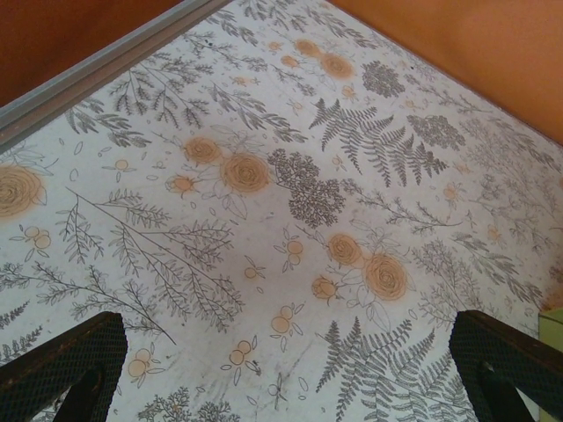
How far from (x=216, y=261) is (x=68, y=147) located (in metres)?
0.147

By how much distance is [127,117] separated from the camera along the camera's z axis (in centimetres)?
29.1

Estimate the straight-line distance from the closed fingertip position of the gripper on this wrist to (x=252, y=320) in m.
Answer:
0.153

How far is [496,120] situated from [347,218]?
283 mm

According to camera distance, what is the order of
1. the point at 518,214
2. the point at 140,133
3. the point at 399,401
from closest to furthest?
the point at 399,401, the point at 140,133, the point at 518,214

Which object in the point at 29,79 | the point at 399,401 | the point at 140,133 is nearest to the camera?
the point at 399,401

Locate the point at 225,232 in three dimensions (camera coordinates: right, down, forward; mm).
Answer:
(-44, 17, 266)

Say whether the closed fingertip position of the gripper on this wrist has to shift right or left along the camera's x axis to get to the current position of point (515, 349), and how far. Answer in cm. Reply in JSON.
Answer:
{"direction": "right", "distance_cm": 4.6}

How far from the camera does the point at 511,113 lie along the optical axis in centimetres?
48.8

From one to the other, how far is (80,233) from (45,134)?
3.61 inches

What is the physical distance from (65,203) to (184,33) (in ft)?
0.723

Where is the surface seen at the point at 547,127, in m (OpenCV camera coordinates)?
(0.375, -0.116, 0.479)

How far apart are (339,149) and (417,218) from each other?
0.099 metres

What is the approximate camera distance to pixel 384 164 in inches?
13.61

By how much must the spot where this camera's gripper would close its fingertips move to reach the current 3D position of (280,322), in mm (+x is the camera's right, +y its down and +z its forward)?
(-3, 47, 149)

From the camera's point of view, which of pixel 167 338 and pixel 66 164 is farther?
pixel 66 164

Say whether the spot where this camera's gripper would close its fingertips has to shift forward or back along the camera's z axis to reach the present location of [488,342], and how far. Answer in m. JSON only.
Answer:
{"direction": "back", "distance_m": 0.018}

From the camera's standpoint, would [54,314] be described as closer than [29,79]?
Yes

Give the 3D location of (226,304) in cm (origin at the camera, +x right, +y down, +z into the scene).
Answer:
(-3.9, 6.6, 24.1)

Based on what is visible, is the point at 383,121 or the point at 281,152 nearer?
the point at 281,152

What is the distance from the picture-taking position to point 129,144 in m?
0.280

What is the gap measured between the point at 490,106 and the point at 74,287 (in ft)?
1.650

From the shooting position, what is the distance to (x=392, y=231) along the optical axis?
0.308 meters

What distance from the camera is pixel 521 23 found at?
41.5 cm

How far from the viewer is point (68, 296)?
21.6cm

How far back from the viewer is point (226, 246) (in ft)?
0.856

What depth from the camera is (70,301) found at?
21.6cm
